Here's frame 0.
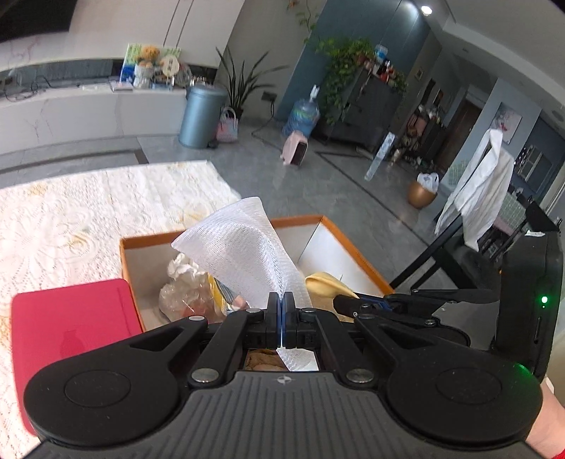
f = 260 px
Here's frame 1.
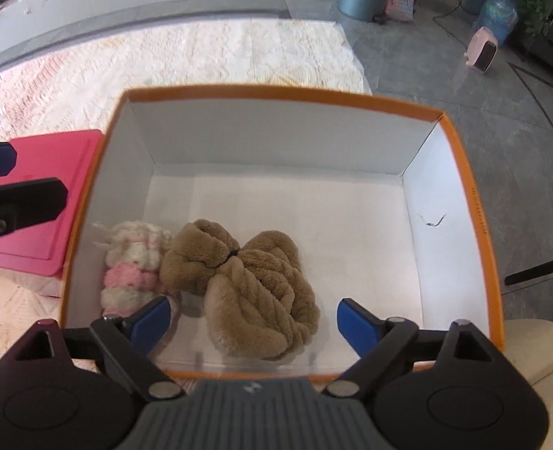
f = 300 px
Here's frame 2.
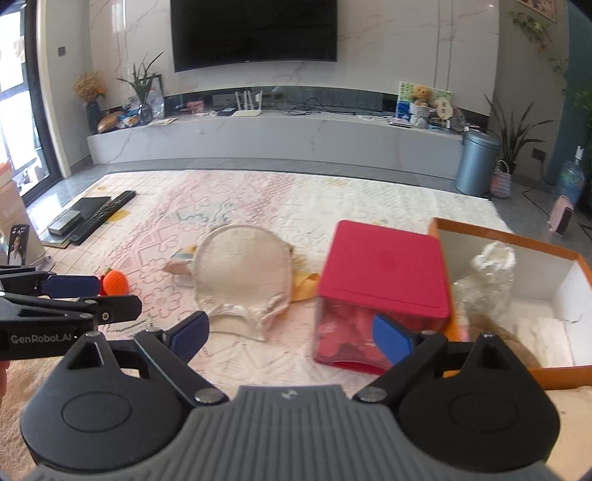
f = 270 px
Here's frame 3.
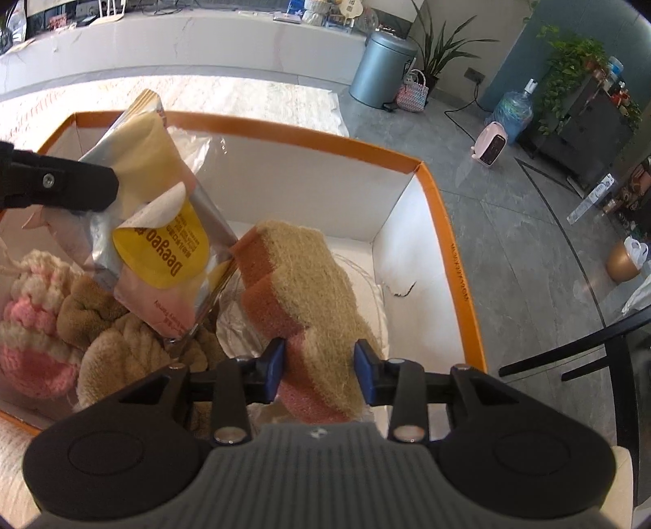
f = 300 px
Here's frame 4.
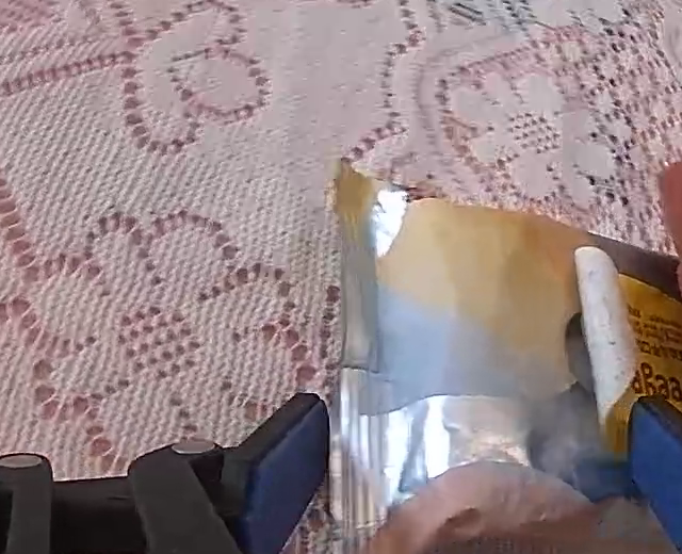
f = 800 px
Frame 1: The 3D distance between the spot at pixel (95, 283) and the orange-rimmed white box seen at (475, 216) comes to 29.3 centimetres.
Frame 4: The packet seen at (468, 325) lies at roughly 14.7 centimetres from the camera.
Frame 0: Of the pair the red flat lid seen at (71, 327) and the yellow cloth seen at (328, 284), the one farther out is the yellow cloth.
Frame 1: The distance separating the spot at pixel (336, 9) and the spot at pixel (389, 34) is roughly 31.2 centimetres.
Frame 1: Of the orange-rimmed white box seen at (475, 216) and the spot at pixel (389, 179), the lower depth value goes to the orange-rimmed white box seen at (475, 216).
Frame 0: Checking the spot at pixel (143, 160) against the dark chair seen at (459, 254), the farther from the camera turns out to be the spot at pixel (143, 160).
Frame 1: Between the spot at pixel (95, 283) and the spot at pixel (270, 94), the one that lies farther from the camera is the spot at pixel (270, 94).
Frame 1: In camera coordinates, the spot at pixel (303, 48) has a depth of 43.8 centimetres.
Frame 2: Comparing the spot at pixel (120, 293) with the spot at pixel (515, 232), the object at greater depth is the spot at pixel (515, 232).
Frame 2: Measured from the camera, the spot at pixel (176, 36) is 142.4 centimetres away.
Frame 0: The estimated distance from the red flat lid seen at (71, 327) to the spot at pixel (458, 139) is 582.6 centimetres.
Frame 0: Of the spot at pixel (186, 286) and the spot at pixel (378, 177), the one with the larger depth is the spot at pixel (378, 177).
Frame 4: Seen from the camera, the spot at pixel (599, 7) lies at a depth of 26.4 centimetres.
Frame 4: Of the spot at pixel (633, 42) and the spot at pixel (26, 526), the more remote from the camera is the spot at pixel (633, 42).
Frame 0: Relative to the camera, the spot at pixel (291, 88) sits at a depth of 219.9 centimetres.
